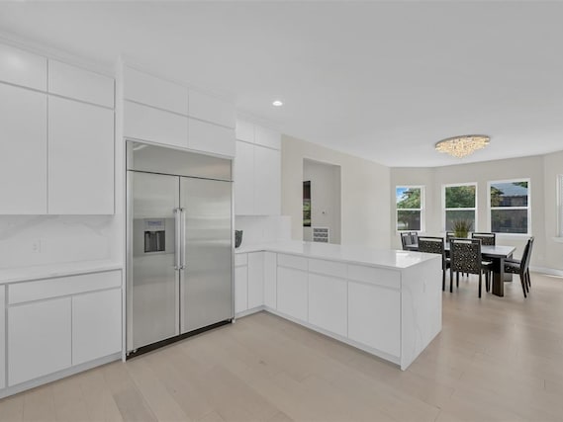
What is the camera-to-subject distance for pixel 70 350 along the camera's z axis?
7.53 feet

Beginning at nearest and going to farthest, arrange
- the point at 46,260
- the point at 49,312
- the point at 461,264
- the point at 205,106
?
the point at 49,312
the point at 46,260
the point at 205,106
the point at 461,264

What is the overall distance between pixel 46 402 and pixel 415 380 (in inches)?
107

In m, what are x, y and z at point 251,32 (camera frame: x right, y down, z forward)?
(-0.22, -1.36, 2.12)

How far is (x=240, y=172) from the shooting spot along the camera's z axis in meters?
3.80

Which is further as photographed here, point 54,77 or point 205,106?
point 205,106

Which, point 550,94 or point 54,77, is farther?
point 550,94

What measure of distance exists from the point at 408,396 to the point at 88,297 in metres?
2.65

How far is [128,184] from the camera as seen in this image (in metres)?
2.56

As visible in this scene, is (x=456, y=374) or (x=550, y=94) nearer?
(x=456, y=374)

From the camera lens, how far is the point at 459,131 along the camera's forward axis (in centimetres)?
449

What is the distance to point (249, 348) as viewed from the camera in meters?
2.75

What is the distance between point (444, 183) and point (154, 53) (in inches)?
300

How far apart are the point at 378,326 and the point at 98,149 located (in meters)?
3.07

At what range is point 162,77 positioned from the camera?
281cm

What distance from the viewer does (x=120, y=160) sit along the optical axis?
2.62m

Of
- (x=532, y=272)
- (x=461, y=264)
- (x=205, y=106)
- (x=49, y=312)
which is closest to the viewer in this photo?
(x=49, y=312)

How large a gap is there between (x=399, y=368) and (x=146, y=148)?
3023 mm

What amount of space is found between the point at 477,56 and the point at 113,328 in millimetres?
3984

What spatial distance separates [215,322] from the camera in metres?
3.17

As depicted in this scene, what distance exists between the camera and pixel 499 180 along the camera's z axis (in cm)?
671

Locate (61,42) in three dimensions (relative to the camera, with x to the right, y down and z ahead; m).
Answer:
(-1.80, -1.38, 2.31)

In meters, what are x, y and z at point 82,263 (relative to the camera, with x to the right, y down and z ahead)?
(-1.89, 0.50, 2.68)
